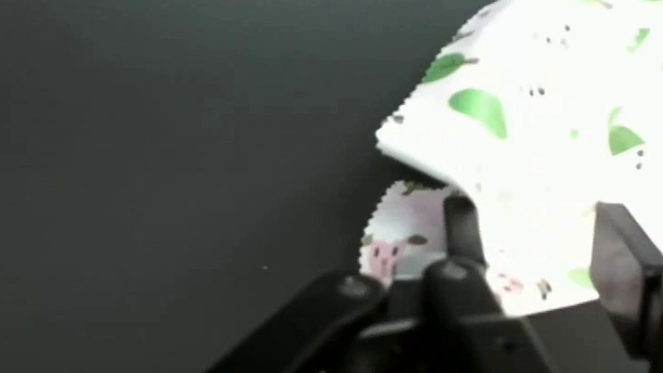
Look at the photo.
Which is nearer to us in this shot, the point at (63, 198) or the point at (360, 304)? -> the point at (360, 304)
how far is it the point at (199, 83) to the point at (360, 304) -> about 14.5 centimetres
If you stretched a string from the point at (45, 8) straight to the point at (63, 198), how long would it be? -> about 6.5 centimetres
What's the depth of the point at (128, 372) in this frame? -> about 26.3 centimetres
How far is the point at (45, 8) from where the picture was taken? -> about 23.9 centimetres
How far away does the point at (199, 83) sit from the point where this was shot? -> about 24.0 centimetres
